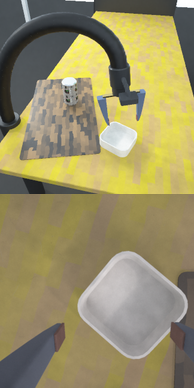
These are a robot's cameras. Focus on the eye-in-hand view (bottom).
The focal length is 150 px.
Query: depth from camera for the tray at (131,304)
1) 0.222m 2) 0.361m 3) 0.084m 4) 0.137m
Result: 1)
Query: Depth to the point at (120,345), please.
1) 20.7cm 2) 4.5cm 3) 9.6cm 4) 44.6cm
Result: 1)
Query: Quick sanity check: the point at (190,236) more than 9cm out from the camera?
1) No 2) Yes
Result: 2)
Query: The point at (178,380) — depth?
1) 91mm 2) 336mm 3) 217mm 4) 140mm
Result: 3)
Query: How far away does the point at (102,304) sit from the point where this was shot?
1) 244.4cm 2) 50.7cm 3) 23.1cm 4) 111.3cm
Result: 3)
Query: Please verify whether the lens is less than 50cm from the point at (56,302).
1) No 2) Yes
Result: 2)
